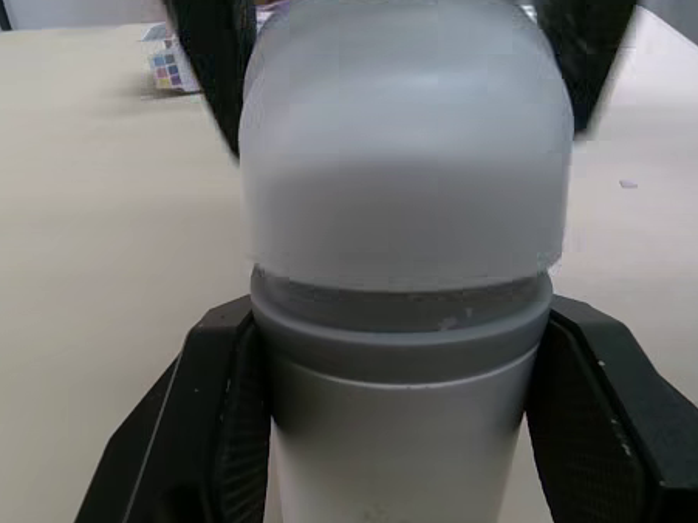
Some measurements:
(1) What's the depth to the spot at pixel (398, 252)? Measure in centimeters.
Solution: 6.7
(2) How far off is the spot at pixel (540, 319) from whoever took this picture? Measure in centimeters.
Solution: 7.5
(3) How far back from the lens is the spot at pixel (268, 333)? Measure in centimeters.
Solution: 7.6
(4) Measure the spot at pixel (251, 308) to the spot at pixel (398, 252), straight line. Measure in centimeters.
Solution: 2.5
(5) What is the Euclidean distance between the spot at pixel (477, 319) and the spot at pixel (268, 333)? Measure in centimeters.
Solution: 2.6
